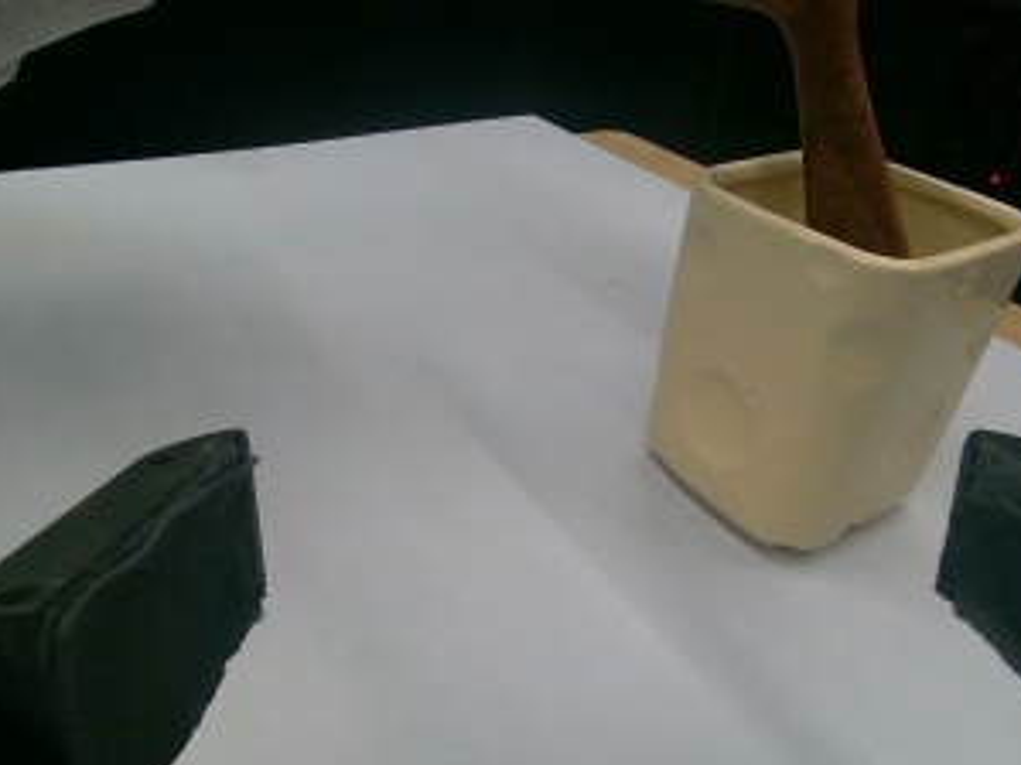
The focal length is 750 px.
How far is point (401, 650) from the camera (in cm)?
21.2
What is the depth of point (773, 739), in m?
0.20
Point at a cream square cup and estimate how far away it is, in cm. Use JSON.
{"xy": [828, 336], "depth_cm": 19.9}
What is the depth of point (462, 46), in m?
0.88
